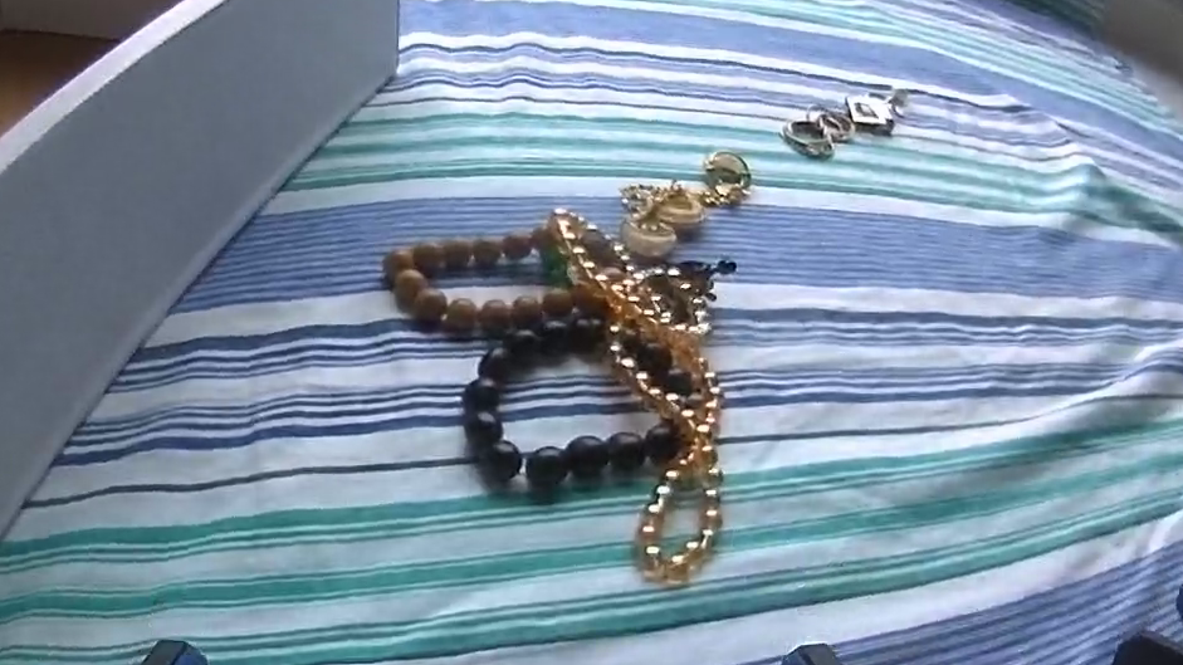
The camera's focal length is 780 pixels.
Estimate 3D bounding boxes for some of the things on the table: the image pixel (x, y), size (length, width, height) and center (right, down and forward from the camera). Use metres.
- gold bead necklace: [669, 307], [0.136, 0.053, 0.020], [0.026, 0.014, 0.260] m

